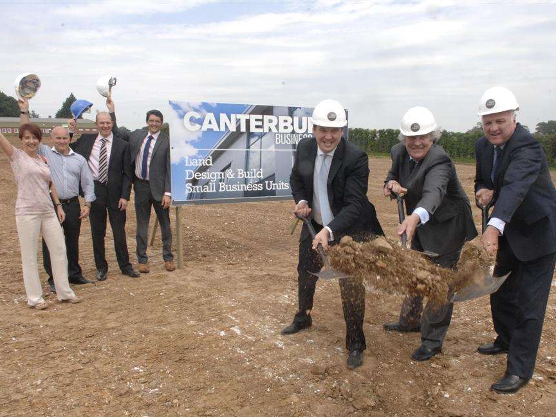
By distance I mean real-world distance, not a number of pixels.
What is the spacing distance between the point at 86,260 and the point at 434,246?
5.52m

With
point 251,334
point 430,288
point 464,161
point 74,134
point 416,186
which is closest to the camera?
point 430,288

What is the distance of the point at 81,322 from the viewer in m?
5.17

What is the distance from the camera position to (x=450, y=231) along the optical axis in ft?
13.3

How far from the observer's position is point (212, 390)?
3.73 m

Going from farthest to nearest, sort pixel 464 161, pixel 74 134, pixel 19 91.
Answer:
pixel 464 161 > pixel 74 134 > pixel 19 91

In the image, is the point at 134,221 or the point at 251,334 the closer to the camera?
the point at 251,334

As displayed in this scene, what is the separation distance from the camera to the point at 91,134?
21.8 feet

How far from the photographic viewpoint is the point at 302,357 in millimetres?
4242

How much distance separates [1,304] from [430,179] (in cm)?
491

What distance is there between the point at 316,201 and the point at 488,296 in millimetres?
2756

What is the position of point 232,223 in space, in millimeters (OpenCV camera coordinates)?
(-938, 313, 10326)

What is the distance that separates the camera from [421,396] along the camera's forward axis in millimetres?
3609

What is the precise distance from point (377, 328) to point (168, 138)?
3832 mm

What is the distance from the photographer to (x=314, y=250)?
14.3 feet

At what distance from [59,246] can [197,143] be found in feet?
7.96

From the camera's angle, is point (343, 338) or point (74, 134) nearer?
point (343, 338)

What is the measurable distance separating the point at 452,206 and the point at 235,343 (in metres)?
2.26

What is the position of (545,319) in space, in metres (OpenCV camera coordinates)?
(2.70, 1.12, 4.94)

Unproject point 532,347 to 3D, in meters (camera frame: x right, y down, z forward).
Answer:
(1.88, 1.03, 3.63)

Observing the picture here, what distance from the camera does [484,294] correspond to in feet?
11.1

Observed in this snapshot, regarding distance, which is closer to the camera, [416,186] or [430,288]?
[430,288]

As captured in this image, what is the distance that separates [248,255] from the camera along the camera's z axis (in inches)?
308
